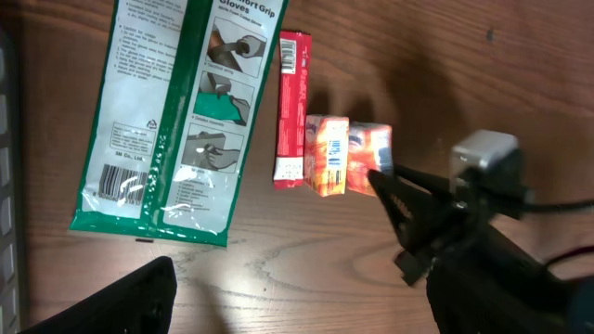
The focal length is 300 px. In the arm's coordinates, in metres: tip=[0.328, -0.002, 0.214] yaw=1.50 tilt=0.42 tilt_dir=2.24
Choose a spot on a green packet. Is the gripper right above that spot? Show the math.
Green packet: at (187, 70)
Spot straight below the gripper: (230, 165)
Gap right in the picture ≈ -0.036 m
Gap up in the picture ≈ 0.086 m
Picture right, in the arm's axes = (cos(yaw), sin(yaw)) = (cos(1.50), sin(1.50)) = (0.071, 0.997)
Picture up, in the arm's axes = (-sin(yaw), cos(yaw)) = (-0.997, 0.071)
Move = gap right × picture right + gap up × picture up = -0.036 × (0.071, 0.997) + 0.086 × (-0.997, 0.071) = (-0.088, -0.030) m
Target = tip + move = (0.328, -0.002) + (-0.088, -0.030) = (0.240, -0.032) m
Length of the move = √((-0.088)² + (-0.030)²) = 0.093 m
Lined up (within 0.02 m)? 0.093 ≥ 0.02, so no
